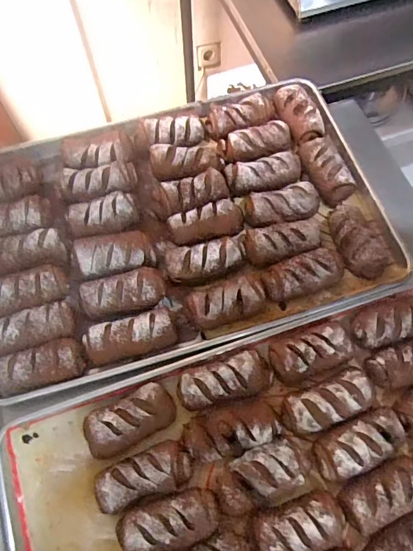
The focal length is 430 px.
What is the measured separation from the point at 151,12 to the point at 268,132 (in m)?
0.746

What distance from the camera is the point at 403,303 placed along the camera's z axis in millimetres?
570

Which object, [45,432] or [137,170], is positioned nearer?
[45,432]

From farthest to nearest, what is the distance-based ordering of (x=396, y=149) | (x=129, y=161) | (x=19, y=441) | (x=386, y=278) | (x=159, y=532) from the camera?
1. (x=396, y=149)
2. (x=129, y=161)
3. (x=386, y=278)
4. (x=19, y=441)
5. (x=159, y=532)

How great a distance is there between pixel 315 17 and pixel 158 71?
672mm

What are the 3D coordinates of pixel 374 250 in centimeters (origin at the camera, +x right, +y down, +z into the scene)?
(23.4, -3.4, 60.3)

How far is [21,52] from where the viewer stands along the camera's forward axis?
51.83 inches

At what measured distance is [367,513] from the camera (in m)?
0.462

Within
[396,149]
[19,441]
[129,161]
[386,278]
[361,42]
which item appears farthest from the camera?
[396,149]

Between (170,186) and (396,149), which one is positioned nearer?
(170,186)

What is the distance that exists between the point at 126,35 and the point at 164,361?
108.0cm

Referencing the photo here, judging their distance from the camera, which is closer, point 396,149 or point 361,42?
point 361,42

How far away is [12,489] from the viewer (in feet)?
1.646

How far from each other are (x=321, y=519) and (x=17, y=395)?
382 millimetres

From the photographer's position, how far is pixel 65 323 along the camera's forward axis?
1.859 feet

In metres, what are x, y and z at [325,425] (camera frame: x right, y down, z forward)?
(0.142, 0.179, 0.505)

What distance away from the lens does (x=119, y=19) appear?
1226 mm

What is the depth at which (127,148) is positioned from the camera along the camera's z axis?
2.221 ft

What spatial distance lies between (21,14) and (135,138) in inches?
32.89

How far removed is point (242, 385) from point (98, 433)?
0.180 meters

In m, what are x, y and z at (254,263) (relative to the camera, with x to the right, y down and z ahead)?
(0.067, -0.015, 0.610)

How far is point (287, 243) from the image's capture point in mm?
609

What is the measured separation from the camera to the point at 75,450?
1.718 feet
